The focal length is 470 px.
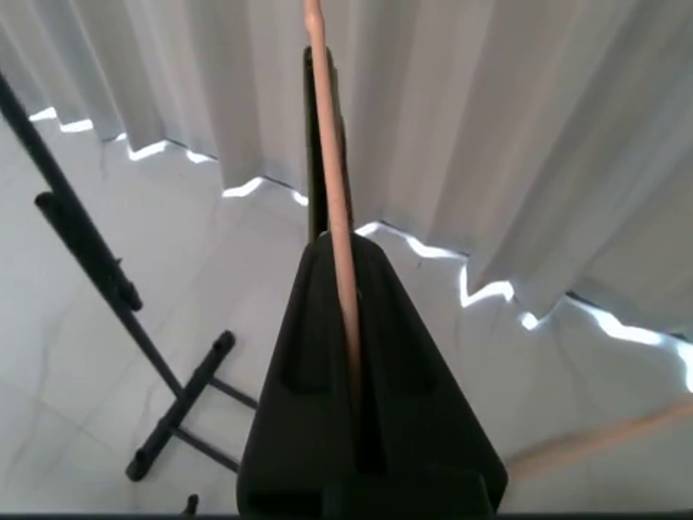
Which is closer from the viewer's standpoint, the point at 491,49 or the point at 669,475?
the point at 491,49

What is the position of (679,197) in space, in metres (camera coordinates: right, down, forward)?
(0.615, -0.117, 0.924)

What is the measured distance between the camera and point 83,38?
129.2 cm

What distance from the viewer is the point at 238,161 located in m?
1.434

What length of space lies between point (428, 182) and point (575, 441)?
71.6cm

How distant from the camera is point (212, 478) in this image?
1.033 meters

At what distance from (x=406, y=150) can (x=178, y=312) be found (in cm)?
75.1

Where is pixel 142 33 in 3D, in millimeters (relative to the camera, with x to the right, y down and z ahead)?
(-581, -643, 1264)

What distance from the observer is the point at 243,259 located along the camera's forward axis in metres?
1.376

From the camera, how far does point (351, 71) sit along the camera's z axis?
1.036m

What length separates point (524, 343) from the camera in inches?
50.72

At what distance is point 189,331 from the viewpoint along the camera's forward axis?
123.3 centimetres

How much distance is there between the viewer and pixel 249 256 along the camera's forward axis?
138.4 centimetres

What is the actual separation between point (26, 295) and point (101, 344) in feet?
0.990

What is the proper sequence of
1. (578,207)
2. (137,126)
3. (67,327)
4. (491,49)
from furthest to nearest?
(137,126) → (67,327) → (578,207) → (491,49)

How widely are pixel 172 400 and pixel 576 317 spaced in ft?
3.610

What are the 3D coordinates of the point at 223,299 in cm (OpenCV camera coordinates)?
(-35.3, 11.3, 129.6)

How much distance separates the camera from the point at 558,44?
858 millimetres

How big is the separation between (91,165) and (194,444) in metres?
1.053

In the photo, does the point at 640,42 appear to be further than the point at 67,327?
No

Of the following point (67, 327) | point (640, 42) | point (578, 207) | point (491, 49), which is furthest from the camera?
point (67, 327)

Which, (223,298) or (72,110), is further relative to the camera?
(72,110)

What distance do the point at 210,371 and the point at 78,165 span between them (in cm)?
94.1
